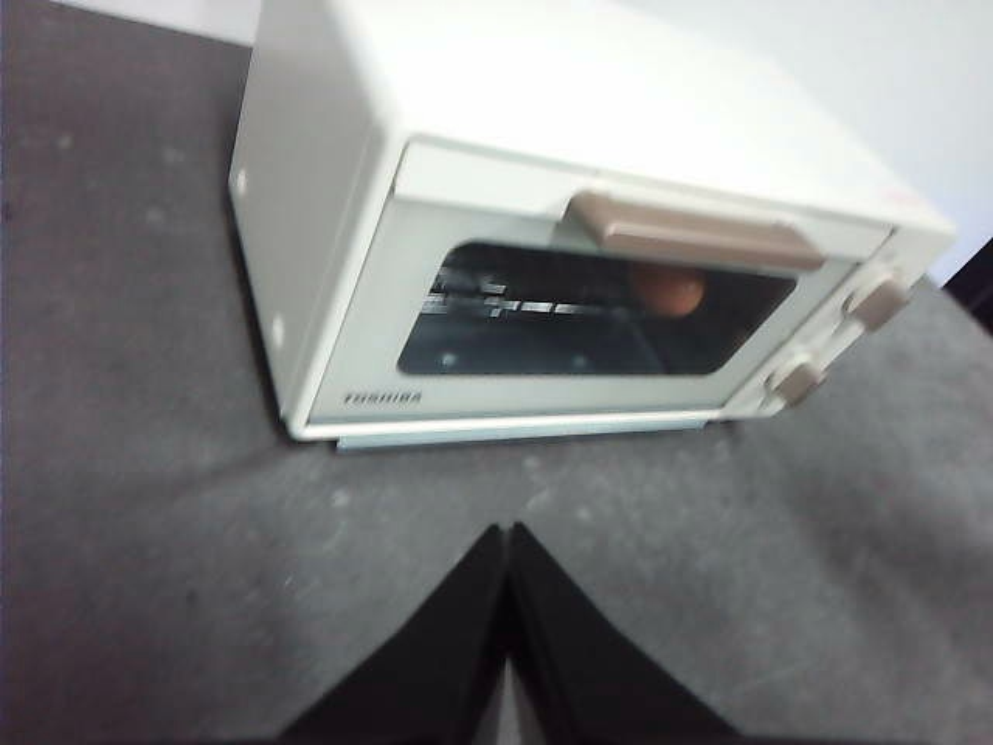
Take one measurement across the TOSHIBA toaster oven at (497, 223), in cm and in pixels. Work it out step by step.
Real size ≈ 41.3 cm
Edges: (238, 223), (948, 223)
Size in the image = 948 - 238 = 710 px
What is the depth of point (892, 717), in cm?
41.7
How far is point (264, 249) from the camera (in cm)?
37.5
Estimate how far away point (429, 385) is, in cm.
35.4
